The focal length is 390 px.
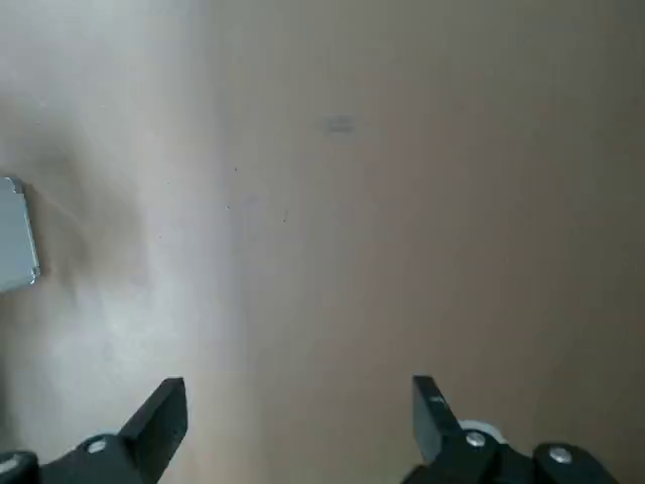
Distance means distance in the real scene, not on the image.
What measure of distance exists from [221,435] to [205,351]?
0.148m

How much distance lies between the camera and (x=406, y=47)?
0.531 m

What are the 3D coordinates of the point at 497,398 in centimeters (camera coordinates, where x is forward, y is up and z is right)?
(60.6, -24.2, 27.1)

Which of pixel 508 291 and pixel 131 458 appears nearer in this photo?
pixel 131 458

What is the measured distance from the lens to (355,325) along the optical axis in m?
0.598

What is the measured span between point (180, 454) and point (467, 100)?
713mm

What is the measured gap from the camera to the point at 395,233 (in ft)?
1.880

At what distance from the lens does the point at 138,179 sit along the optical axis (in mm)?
578

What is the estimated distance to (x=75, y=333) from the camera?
2.043 feet

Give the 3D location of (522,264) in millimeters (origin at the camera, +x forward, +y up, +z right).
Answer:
(572, -31, 293)

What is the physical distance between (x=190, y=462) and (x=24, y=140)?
0.571m

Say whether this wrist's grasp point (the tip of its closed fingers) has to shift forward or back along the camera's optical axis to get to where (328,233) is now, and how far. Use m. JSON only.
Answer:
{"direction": "forward", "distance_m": 0.422}

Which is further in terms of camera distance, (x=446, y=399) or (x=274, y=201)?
(x=446, y=399)

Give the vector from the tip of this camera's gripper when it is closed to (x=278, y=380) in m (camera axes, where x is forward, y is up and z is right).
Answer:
(0.463, -0.163, -0.063)

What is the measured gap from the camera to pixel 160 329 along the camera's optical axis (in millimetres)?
614

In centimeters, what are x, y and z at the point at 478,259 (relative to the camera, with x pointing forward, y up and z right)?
(57.3, -2.3, 22.7)

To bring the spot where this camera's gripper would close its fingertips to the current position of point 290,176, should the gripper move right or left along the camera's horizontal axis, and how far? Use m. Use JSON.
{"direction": "left", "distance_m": 0.039}

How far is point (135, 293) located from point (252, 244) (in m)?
0.204

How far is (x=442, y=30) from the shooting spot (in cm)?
52.5

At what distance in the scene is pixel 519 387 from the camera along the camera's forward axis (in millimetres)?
601

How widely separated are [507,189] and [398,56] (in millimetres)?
241

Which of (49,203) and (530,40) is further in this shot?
(49,203)

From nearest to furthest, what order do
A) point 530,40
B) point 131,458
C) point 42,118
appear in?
1. point 131,458
2. point 530,40
3. point 42,118

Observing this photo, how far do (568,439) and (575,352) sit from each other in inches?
5.70

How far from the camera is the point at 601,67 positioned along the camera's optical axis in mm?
524

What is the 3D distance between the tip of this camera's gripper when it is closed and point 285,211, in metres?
0.434

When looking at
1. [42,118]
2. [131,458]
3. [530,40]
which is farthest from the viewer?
[42,118]
